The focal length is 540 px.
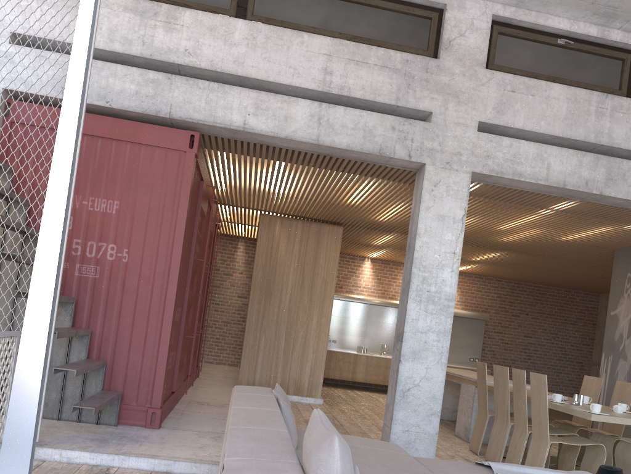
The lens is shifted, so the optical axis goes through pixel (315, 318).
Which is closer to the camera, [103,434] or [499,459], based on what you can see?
[103,434]

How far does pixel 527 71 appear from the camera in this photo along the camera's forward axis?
6.04 metres

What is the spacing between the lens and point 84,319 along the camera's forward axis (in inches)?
216

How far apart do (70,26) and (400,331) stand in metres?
4.56

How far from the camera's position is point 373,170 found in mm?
6310

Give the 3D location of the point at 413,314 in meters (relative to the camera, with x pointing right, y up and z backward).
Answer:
(1.06, 0.04, -5.80)

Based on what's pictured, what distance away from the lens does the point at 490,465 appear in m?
4.07

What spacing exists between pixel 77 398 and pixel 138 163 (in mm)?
2455

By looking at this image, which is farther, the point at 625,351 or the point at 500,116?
the point at 625,351

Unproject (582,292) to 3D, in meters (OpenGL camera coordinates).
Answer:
(7.20, 0.71, -14.57)

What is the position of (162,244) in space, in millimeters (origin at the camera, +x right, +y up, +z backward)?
(-1576, 762, -5584)

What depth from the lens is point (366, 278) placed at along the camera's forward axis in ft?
45.2

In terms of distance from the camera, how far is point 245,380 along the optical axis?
9.45 m

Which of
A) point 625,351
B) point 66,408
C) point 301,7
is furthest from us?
point 625,351

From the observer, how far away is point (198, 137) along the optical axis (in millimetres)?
5608

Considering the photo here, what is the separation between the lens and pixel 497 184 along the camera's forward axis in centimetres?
623

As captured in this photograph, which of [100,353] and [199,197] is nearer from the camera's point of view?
[100,353]

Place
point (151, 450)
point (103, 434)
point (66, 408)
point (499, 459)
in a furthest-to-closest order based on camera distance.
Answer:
point (499, 459) > point (66, 408) > point (103, 434) > point (151, 450)

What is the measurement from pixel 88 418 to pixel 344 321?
27.9 feet

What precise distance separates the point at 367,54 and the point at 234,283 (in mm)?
8267

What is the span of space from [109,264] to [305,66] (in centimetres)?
288

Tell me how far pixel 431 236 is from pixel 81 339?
3.76 m

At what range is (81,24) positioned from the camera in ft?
5.63
